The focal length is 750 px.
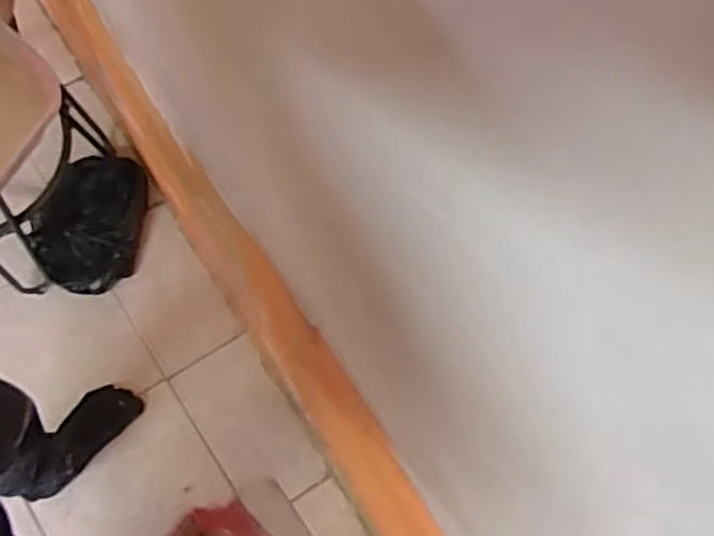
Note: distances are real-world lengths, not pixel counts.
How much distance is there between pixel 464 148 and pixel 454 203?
3.0 cm

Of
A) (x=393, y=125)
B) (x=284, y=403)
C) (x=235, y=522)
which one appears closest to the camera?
(x=393, y=125)

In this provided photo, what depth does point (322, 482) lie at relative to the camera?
4.234ft

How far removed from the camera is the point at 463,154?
0.275 m

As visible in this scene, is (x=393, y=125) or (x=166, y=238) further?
(x=166, y=238)

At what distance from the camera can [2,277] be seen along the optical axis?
4.460ft

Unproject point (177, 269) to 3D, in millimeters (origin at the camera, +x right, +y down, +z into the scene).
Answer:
(-343, 4, 1422)

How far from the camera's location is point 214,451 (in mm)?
1311

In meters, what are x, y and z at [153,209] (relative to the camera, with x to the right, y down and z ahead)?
(-0.386, -0.109, 1.423)

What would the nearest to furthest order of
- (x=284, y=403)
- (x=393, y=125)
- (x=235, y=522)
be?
(x=393, y=125) → (x=235, y=522) → (x=284, y=403)

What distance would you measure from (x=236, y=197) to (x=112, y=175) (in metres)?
0.735

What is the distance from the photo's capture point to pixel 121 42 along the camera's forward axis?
870 millimetres

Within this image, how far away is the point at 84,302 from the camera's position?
1377 mm

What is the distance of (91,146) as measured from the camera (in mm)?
1407

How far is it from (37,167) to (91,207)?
123 mm

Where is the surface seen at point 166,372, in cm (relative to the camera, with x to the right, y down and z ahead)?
(-35.1, 19.1, 135.9)

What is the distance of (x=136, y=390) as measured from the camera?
4.376 ft

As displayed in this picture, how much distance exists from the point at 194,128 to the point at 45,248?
72.6cm

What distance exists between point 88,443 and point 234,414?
0.253 m

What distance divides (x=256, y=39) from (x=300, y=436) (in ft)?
3.260

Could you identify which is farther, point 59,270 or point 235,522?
point 59,270

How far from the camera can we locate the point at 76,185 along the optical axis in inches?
55.40
